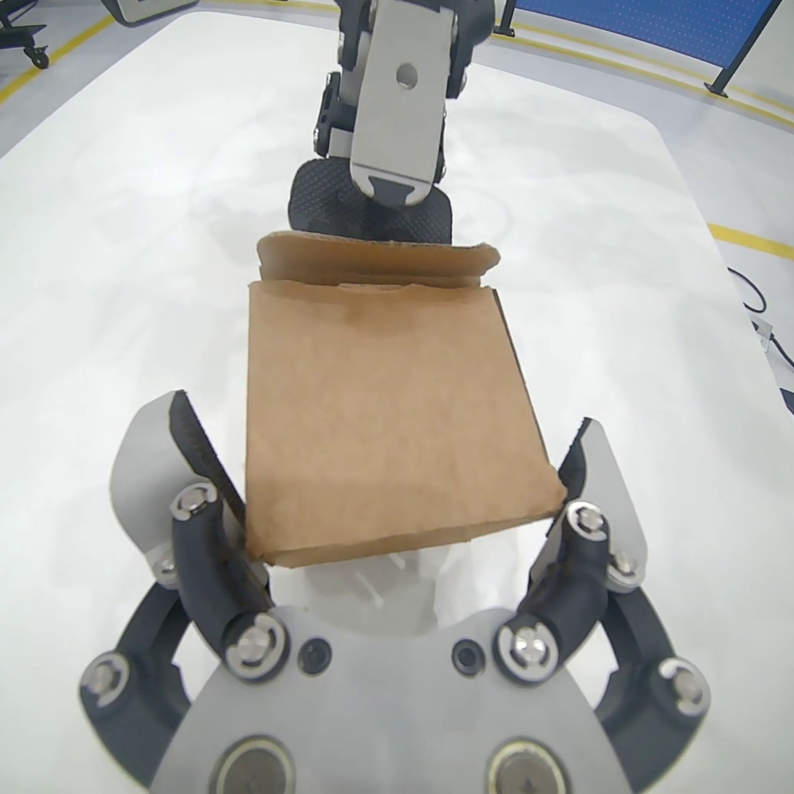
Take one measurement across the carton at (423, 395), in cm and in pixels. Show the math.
Physical size ≈ 7.8 cm
Endpoints: (247, 400), (528, 393)
Apparent size = √((528 - 247)² + (400 - 393)²) = 281 px
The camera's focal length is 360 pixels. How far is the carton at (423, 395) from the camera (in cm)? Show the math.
Distance from the camera = focal length × physical size / apparent size = 360 × 7.8 / 281 = 10.0 cm
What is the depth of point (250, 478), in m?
0.083
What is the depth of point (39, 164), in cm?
23.5
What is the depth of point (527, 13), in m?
2.179
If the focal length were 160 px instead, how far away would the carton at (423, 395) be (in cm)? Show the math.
Distance from the camera = focal length × physical size / apparent size = 160 × 7.8 / 281 = 4.4 cm
